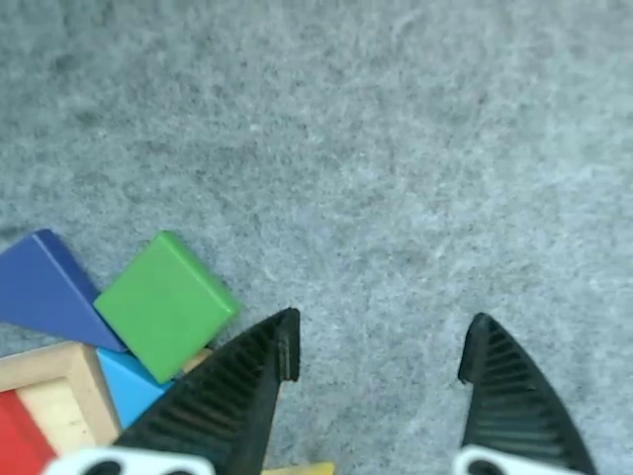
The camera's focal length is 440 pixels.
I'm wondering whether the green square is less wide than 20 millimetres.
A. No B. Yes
A.
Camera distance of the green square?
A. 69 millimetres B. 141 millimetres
B.
